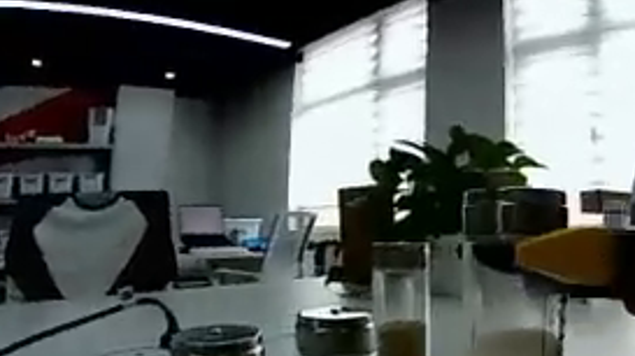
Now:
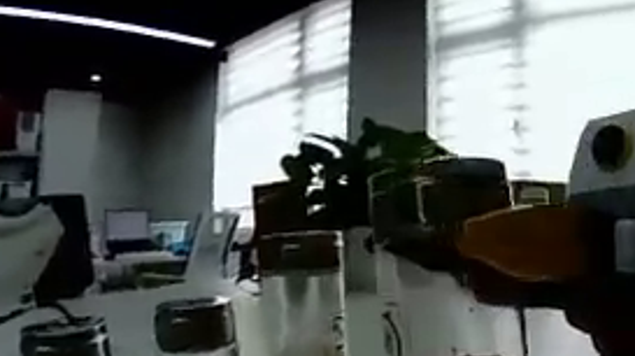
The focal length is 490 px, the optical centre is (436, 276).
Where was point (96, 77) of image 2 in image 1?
[170, 75]
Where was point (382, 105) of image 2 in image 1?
[460, 109]
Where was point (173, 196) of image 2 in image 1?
[248, 193]
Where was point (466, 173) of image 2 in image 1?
moved
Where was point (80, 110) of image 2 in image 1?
[153, 106]
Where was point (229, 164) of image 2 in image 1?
[305, 163]
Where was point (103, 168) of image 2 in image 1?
[177, 163]
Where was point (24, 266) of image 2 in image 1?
[105, 259]
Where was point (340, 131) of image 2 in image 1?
[420, 134]
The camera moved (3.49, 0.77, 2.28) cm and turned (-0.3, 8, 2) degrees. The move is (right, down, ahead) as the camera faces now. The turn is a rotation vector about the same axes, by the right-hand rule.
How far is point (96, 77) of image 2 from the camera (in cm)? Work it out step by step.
In image 1: (170, 75)
Lens distortion: too large to triangulate
Estimated depth ≈ 398.5 cm
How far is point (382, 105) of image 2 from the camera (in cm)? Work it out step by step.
In image 1: (460, 109)
Lens distortion: too large to triangulate
Estimated depth ≈ 291.5 cm
